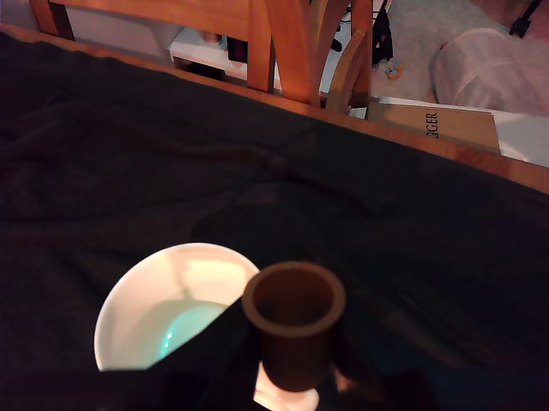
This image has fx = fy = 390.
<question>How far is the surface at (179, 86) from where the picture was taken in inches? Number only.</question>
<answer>16.0</answer>
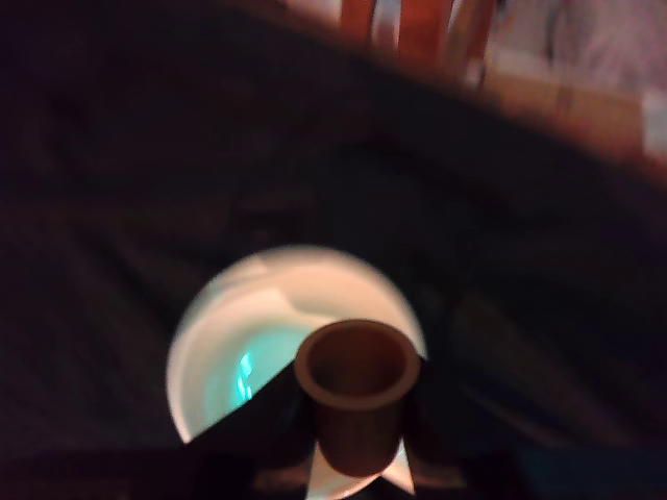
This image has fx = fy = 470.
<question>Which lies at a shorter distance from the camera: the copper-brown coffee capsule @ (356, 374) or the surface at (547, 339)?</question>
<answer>copper-brown coffee capsule @ (356, 374)</answer>
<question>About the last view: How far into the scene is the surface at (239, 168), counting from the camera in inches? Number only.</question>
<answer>10.6</answer>
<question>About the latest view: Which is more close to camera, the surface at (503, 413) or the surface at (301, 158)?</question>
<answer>surface at (503, 413)</answer>
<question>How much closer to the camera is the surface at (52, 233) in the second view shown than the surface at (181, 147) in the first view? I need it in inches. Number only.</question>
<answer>4.6</answer>
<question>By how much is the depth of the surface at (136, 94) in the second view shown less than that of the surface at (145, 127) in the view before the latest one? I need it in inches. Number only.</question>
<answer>3.5</answer>
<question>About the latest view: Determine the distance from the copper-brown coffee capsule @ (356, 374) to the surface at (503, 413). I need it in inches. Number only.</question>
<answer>5.7</answer>
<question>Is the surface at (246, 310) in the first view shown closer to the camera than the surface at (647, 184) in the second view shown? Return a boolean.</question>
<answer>True</answer>
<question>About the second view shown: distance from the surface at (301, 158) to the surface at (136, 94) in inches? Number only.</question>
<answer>4.2</answer>
